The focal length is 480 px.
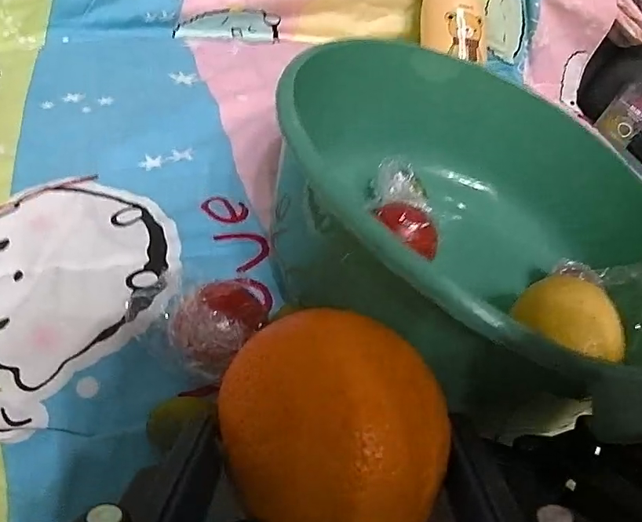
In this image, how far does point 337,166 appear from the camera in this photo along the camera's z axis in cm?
24.2

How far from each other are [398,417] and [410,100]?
0.203m

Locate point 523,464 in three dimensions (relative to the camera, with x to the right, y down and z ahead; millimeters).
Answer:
(54, 54, 112)

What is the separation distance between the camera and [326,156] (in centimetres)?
23.5

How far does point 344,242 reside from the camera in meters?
0.132

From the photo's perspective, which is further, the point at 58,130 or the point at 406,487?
the point at 58,130

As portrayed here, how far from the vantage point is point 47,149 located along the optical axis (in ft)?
0.728

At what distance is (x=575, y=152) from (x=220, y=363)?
0.228 m

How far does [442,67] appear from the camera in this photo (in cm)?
25.0

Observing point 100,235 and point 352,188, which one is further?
point 352,188

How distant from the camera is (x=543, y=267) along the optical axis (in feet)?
0.859

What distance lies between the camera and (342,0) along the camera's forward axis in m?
0.433

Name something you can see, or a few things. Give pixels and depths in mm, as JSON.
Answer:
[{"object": "striped cartoon bedsheet", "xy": [21, 104], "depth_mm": 244}, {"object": "orange", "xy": [335, 433], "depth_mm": 90}, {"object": "green basin", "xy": [492, 331], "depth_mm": 110}]

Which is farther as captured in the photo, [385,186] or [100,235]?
[385,186]

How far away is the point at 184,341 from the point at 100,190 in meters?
0.104

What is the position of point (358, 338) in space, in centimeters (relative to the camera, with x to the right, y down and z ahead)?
(0.8, 1.7, 10.5)

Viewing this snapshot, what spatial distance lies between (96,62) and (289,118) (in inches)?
9.55

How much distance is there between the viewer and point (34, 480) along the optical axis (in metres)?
0.116
